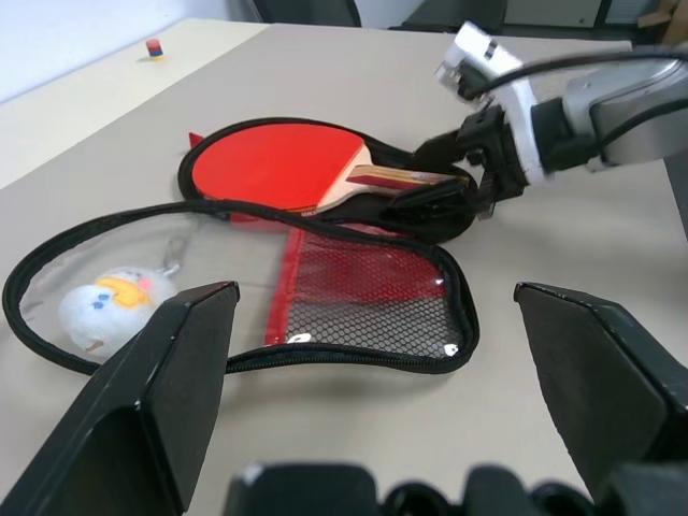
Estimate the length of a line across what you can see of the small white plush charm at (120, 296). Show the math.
Actual span ≈ 6.2 cm
Edges: (72, 339), (151, 270)
Span in pixels = √((151 - 72)² + (339 - 270)²) = 105 px
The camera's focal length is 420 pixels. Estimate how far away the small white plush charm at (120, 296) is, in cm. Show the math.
Distance = focal length × actual span / span in pixels = 420 × 6.2 / 105 = 24.8 cm
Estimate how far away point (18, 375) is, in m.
0.230
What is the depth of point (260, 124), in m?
0.431
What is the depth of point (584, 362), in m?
0.075
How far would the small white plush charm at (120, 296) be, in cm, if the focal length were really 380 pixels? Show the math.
Distance = focal length × actual span / span in pixels = 380 × 6.2 / 105 = 22.4 cm
